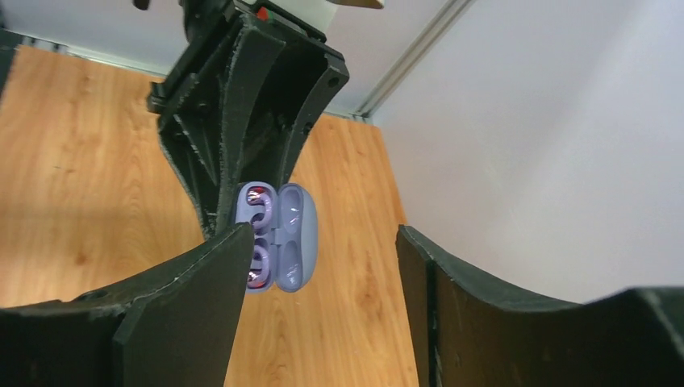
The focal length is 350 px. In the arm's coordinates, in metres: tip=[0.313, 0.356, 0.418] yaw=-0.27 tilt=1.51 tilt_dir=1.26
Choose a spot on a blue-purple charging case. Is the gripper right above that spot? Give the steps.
Blue-purple charging case: pixel (288, 238)
Where the gripper would land: (274, 275)
Gap right in the image: about 0.002 m
Gap up in the image: about 0.019 m
Image right, in the arm's axes = (cos(yaw), sin(yaw)) = (cos(-0.27), sin(-0.27)) = (0.964, -0.267)
Image up, in the arm's axes = (-sin(yaw), cos(yaw)) = (0.267, 0.964)
Move = gap right * image right + gap up * image up = 0.002 * (0.964, -0.267) + 0.019 * (0.267, 0.964) = (0.007, 0.018) m
New position = tip + move = (0.313, 0.356) + (0.007, 0.018) = (0.320, 0.374) m
Distance to move = sqrt(0.007^2 + 0.018^2) = 0.019 m
Lined up (within 0.02 m)? 0.019 < 0.02, so yes
